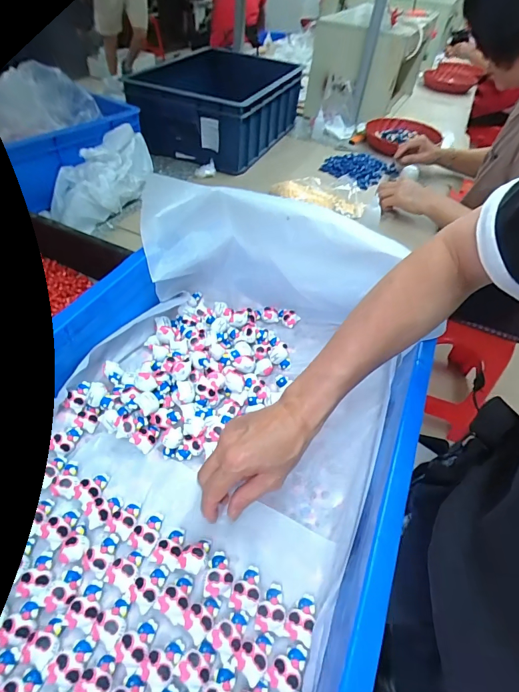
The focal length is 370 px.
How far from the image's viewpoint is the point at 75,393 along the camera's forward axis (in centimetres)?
44.2

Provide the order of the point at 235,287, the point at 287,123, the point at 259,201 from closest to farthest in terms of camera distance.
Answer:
the point at 259,201 → the point at 235,287 → the point at 287,123

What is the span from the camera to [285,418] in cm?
33.9

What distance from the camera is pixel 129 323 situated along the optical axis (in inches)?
19.54

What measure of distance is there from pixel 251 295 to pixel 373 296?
260mm

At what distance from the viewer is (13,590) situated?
0.32m

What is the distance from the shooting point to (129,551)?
13.96 inches

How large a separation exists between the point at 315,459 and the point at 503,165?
77.7 centimetres

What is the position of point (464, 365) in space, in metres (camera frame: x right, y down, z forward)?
(0.815, 0.078, 1.488)

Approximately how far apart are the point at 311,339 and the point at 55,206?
61.6 cm

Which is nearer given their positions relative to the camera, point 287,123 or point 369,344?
point 369,344

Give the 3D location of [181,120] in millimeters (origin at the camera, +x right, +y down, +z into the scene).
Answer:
(-193, -555, 921)

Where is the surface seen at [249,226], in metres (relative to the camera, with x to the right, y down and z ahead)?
(-0.013, -0.156, 0.487)

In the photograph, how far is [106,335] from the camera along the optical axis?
18.56 inches

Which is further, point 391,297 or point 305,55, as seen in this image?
point 305,55

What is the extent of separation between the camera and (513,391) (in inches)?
42.39

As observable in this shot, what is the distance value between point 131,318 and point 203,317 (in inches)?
4.10

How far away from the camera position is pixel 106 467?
409 millimetres

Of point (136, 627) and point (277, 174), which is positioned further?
point (277, 174)

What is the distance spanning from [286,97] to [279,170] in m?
0.26

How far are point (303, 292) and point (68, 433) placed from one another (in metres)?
0.34

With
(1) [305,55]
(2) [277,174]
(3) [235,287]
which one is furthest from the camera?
(1) [305,55]

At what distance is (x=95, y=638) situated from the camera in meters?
0.31
